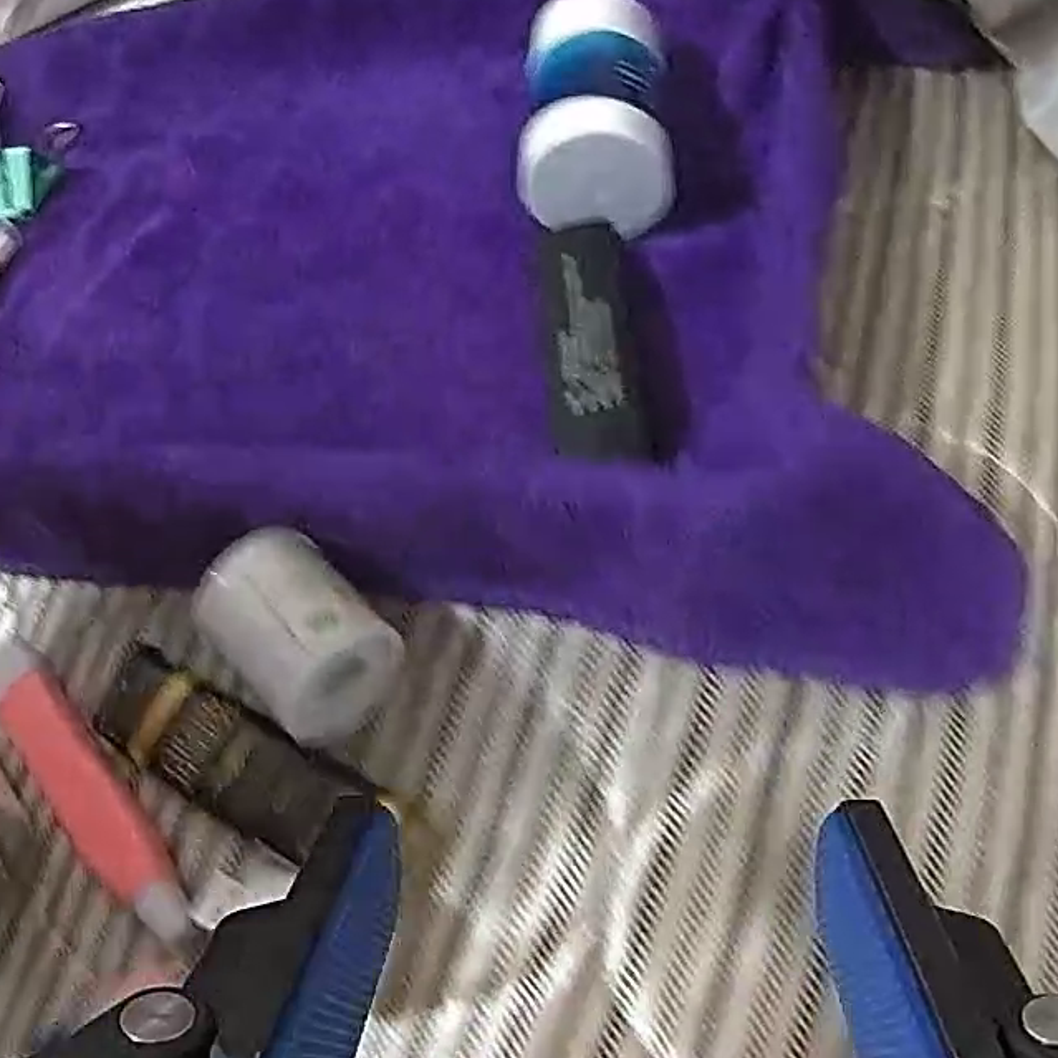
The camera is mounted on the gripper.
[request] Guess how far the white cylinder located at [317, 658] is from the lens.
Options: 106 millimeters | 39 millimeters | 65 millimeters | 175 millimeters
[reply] 175 millimeters
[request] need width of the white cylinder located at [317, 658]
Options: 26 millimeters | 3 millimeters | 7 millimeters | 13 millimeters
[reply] 26 millimeters
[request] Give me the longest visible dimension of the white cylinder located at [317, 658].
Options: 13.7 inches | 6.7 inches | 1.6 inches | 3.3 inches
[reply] 1.6 inches
